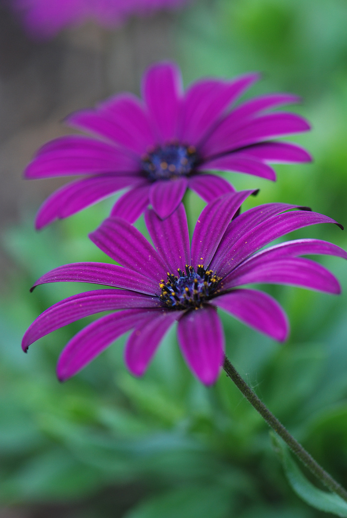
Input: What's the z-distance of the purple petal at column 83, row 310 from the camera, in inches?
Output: 6.0
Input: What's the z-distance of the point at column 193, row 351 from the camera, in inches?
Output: 5.4
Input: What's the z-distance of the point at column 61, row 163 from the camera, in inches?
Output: 7.9
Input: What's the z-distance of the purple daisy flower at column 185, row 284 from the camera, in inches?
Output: 6.6
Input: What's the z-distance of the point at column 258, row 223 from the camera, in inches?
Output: 6.3
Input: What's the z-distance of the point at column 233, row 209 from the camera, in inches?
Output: 6.4
